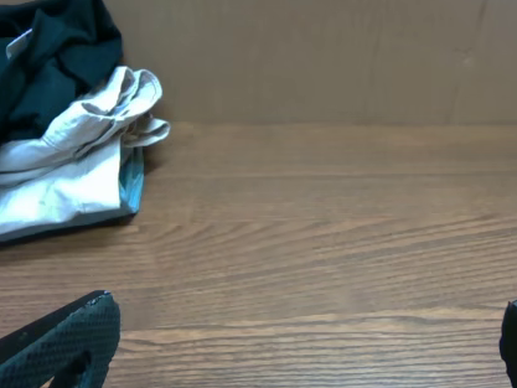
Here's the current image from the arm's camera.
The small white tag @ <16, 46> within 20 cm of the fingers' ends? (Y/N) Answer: N.
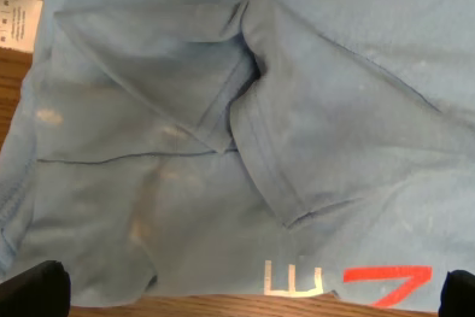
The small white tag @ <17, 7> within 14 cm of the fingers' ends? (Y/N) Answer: N.
